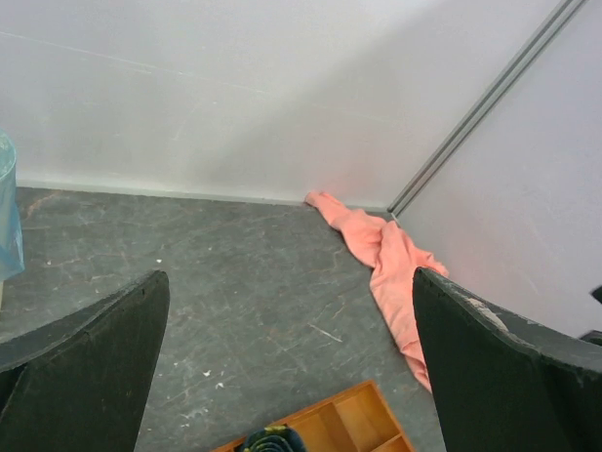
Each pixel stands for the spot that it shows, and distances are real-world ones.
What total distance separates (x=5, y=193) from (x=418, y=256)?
81.4 centimetres

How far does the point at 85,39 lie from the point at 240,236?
16.02 inches

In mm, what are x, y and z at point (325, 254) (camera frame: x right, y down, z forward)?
(50, 59, 885)

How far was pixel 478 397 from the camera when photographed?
0.097 m

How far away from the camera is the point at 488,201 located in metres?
0.943

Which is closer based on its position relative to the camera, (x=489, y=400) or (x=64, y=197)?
(x=489, y=400)

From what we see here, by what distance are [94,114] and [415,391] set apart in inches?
27.92

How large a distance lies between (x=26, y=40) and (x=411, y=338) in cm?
76.0

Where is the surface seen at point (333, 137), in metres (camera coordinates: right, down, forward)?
(0.066, -0.184, 0.876)

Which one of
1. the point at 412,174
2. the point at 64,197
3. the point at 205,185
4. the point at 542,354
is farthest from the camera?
the point at 412,174

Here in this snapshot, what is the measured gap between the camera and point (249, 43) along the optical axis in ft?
2.143

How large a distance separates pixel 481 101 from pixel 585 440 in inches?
39.41

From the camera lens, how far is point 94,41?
0.569 meters

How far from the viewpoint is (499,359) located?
87 mm

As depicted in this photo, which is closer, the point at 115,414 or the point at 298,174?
the point at 115,414

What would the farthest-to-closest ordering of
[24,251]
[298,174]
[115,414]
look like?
[298,174] → [24,251] → [115,414]

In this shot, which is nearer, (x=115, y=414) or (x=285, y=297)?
(x=115, y=414)

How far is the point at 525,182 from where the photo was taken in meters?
0.875

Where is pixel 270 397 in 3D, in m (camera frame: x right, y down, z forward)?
(-0.045, 0.251, 0.615)

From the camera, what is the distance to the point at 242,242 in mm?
799

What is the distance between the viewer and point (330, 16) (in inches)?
26.18

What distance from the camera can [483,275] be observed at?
94.4 cm

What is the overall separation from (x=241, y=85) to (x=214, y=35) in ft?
0.323
